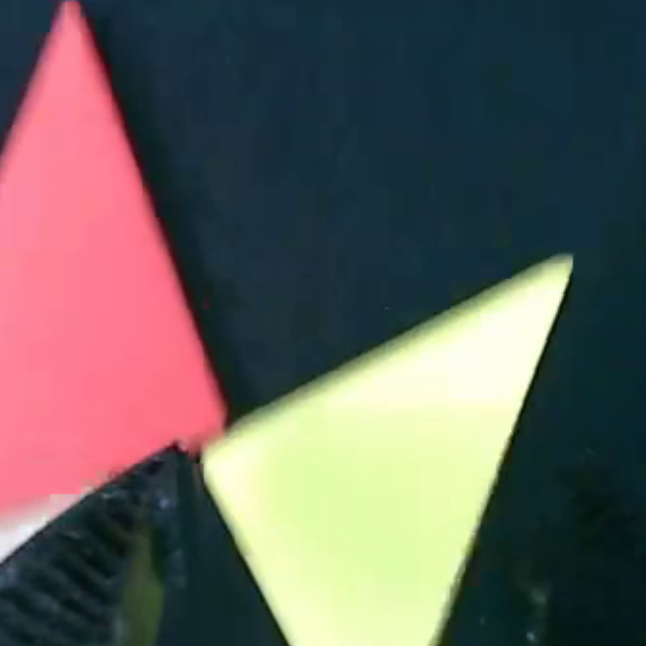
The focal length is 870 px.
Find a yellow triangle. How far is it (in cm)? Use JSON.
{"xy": [391, 485], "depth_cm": 15.0}
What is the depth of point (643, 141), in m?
0.147
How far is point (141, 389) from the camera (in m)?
0.142
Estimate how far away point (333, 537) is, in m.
0.151
